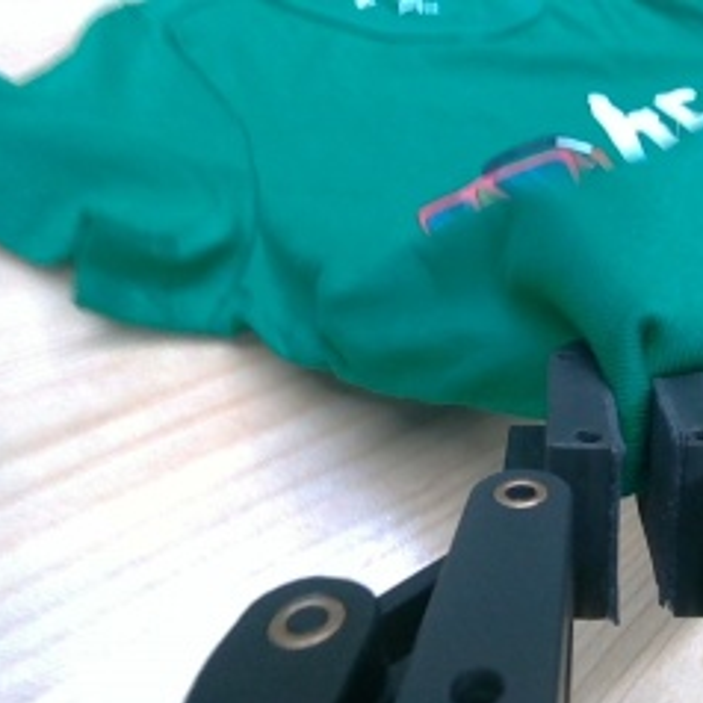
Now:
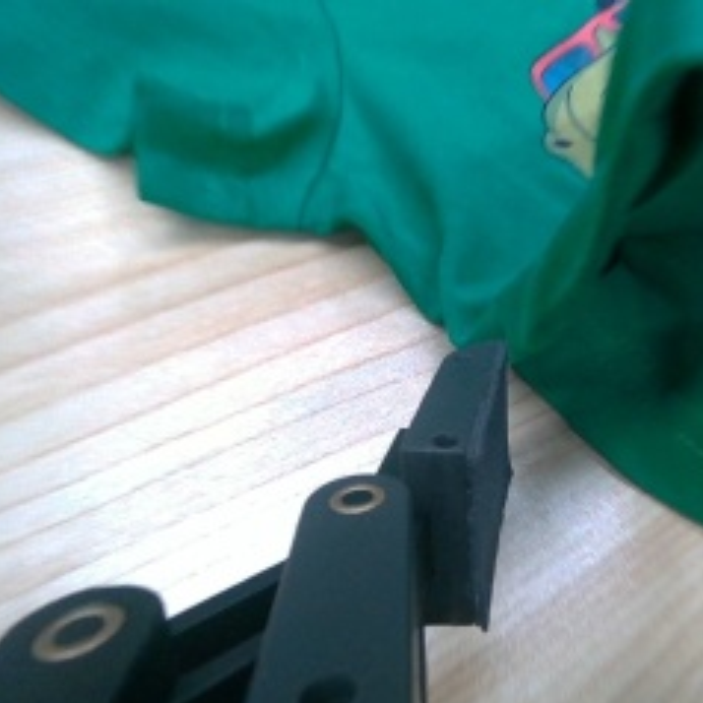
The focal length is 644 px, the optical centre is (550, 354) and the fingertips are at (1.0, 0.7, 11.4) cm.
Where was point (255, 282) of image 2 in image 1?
[174, 379]
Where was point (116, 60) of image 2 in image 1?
[67, 194]
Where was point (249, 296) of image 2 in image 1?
[170, 391]
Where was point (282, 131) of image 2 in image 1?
[202, 256]
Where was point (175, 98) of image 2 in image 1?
[116, 229]
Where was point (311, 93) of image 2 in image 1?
[229, 226]
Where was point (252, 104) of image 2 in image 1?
[178, 234]
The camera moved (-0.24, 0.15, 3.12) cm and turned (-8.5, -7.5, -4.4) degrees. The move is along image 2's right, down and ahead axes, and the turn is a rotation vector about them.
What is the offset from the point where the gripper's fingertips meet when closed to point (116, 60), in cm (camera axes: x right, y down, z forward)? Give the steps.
Same point in image 1: (67, 194)
Lens distortion: small
Corrected for the turn = (67, 194) rotated by (8.5, 7.5, 4.4) degrees = (184, 73)
Parallax in x = 184 - 116 = 68 px
Pixels from centre = 184 - 550 = -366 px
Depth = (focal length × move right - pixels from centre × move ahead) / parallax = (644 × (-0.24) - (-366) × 3.12) / 68 = (-154.56 - (-1141.92)) / 68 = 987.36 / 68 = 14.5 cm
Right of the camera ≈ -9.9 cm
Down from the camera ≈ -6.7 cm
From the fingertips = (right, down, depth) - fingertips = (-9.9, -6.7, 14.5) - (1.0, 0.7, 11.4) = (-10.9, -7.4, 3.1) cm
Would the fingertips close on that exact spot? no
